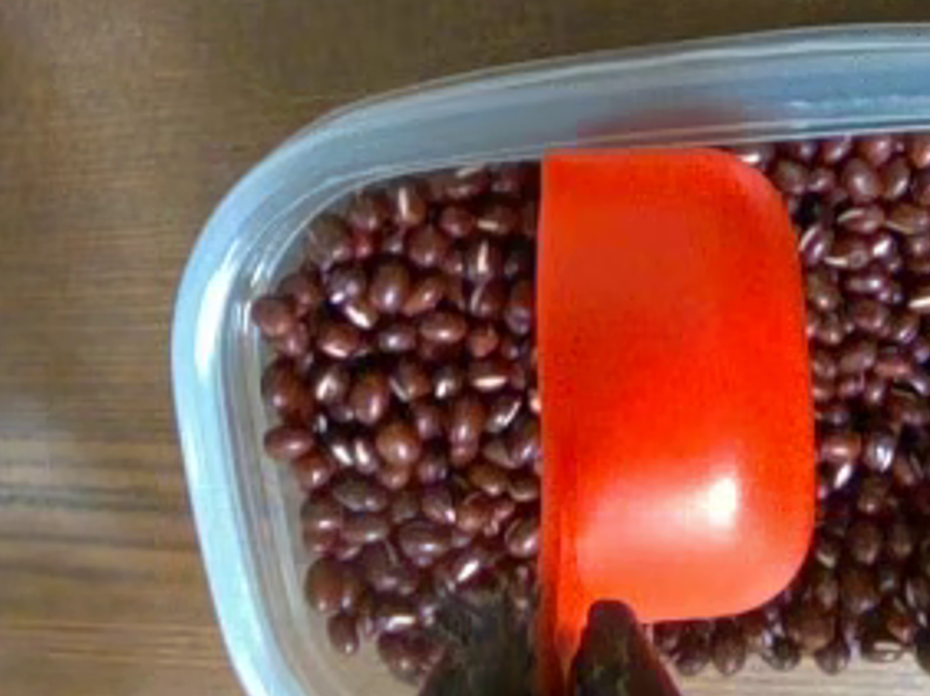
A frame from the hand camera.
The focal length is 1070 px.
[request] The orange scoop at pixel (667, 282) sits toward which compass direction, east or west, if this photo was taken with the camera level and looking north?
[reply] east
[request] Which side edge of the frame is the orange scoop at pixel (667, 282) farthest from: left or right?
[reply] left
